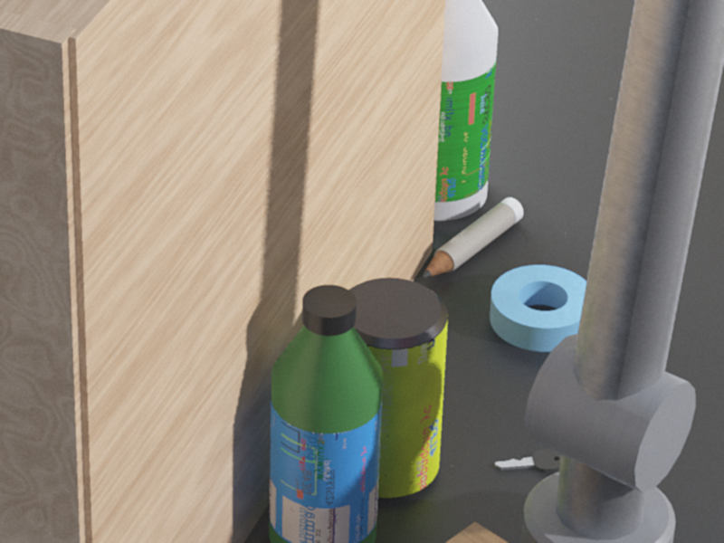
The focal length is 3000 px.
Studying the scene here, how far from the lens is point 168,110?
1460 mm

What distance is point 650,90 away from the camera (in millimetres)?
1559

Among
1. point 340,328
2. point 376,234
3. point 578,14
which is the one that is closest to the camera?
point 340,328

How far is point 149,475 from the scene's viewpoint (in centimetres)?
156.7

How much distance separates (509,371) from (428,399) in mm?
150

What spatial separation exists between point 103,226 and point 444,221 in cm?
62.1

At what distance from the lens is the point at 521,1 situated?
2.239 meters

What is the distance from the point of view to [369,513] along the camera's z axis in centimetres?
172.8

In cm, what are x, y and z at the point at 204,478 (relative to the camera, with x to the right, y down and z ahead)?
(-8.7, 11.4, 165.2)

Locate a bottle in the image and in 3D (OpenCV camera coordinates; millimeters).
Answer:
[325, 427], at (-20, 87, 1670)

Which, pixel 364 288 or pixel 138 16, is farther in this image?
pixel 364 288

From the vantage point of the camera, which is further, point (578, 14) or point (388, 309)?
point (578, 14)

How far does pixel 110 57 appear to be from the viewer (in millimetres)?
1373

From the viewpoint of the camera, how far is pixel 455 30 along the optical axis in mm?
1933

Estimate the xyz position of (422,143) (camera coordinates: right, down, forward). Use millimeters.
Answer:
(38, -81, 1898)

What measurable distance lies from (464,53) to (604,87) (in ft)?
0.781

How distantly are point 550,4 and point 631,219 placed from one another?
0.661 meters

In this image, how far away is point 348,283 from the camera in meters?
1.822

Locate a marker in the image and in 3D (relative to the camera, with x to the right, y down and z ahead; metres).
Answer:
(475, 237), at (0.075, -0.022, 1.973)
